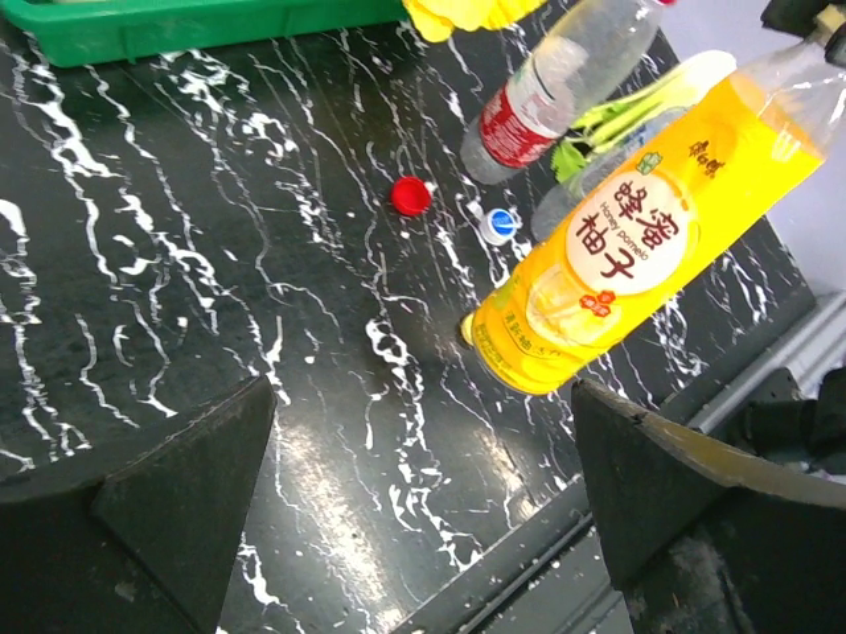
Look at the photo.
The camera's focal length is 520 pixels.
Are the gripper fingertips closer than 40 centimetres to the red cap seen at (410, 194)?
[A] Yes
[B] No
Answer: [A]
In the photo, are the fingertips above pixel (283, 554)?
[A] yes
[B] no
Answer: [A]
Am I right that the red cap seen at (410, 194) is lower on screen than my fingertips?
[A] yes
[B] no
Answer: [B]
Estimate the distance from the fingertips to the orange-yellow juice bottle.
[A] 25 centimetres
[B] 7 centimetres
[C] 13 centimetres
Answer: [C]
